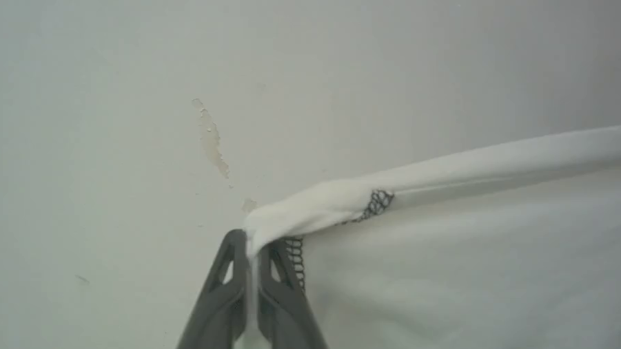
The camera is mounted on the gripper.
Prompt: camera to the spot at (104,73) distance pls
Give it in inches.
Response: 8.9 inches

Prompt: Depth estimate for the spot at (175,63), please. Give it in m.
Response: 0.249 meters

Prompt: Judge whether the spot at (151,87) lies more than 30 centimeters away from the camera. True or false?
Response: false

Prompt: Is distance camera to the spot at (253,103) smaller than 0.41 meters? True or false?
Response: true

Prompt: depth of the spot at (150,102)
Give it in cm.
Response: 23.8 centimeters

